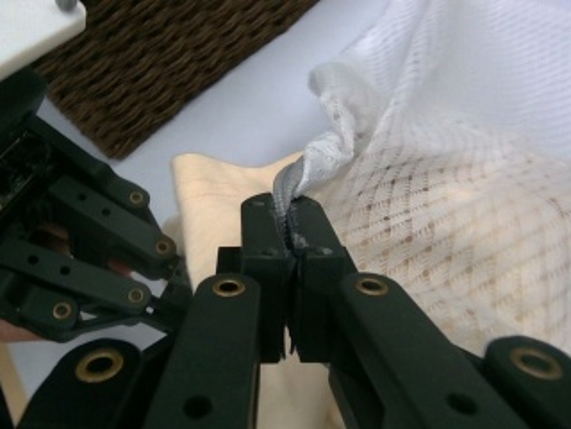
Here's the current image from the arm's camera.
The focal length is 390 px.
the spot at pixel (161,326) distance to camera: 0.134 m.
the spot at pixel (163,208) camera range: 0.282 m.
real distance the spot at pixel (273,361) to the spot at pixel (250,129): 0.239 m.
camera-to-spot at pixel (202,100) distance: 0.328 m.
